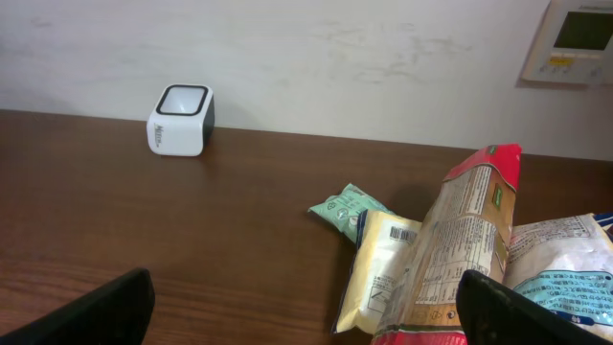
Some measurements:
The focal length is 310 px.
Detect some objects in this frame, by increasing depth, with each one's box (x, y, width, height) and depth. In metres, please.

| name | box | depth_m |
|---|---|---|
| white plastic bag | [504, 214, 109, 126] | 0.207 |
| yellow plastic packet | [332, 210, 89, 124] | 0.298 |
| green plastic packet | [309, 183, 85, 59] | 0.359 |
| white wall thermostat | [147, 84, 68, 72] | 0.499 |
| white wall thermostat | [522, 0, 91, 84] | 0.511 |

